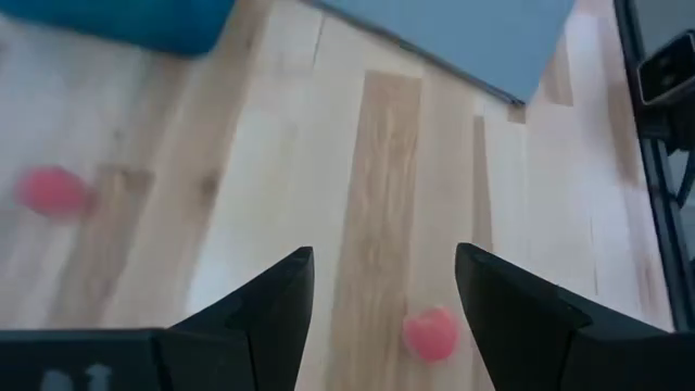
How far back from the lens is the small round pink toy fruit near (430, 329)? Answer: approximately 22cm
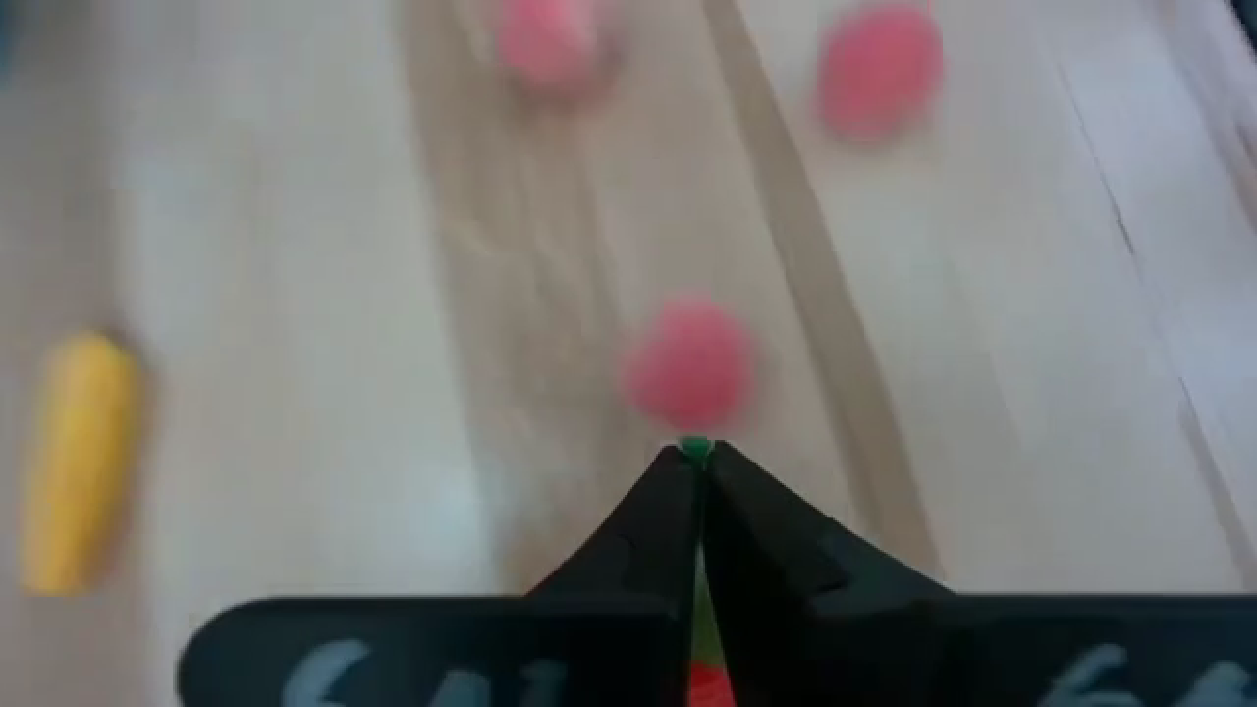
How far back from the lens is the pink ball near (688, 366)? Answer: approximately 17cm
